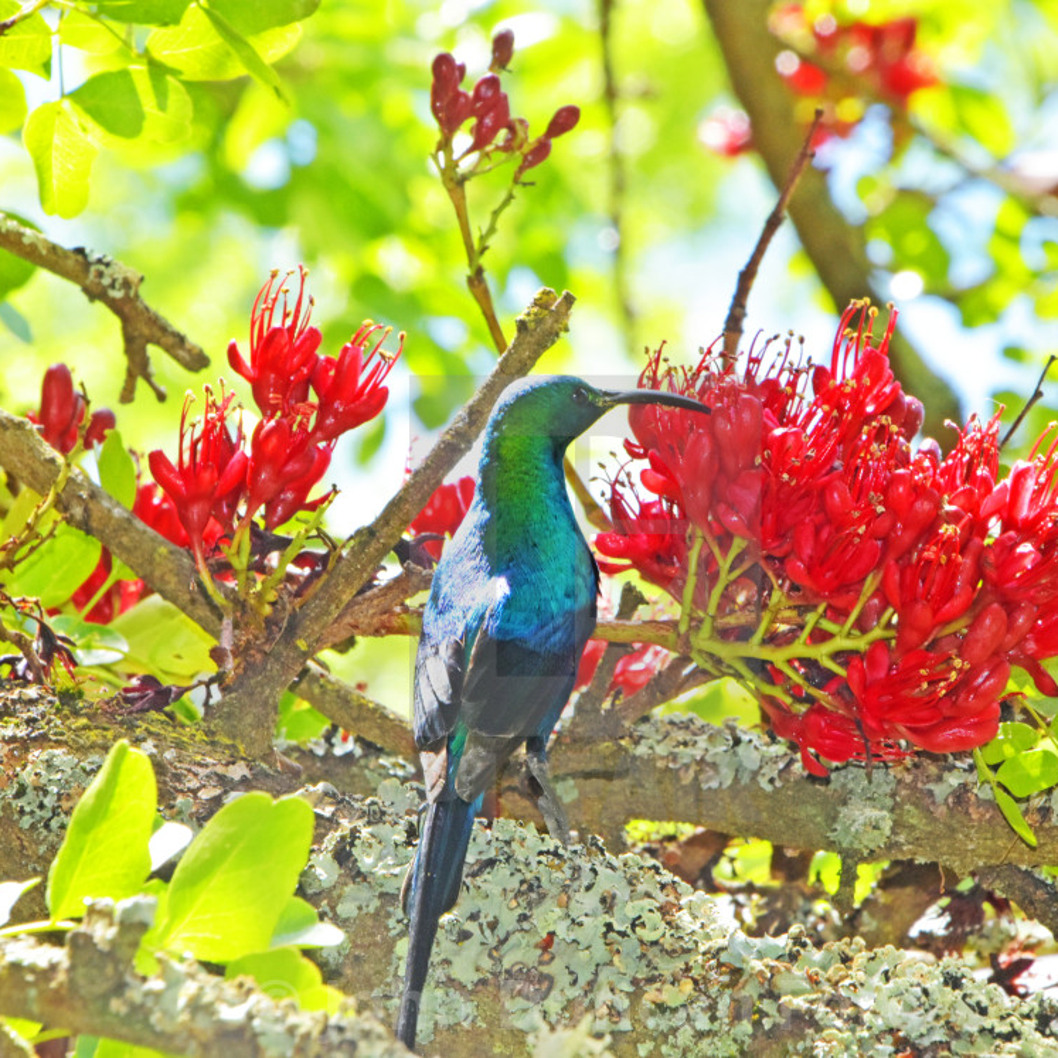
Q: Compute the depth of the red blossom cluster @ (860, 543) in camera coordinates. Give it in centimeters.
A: 43.2
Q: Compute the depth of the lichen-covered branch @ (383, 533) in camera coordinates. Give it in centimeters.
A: 45.2
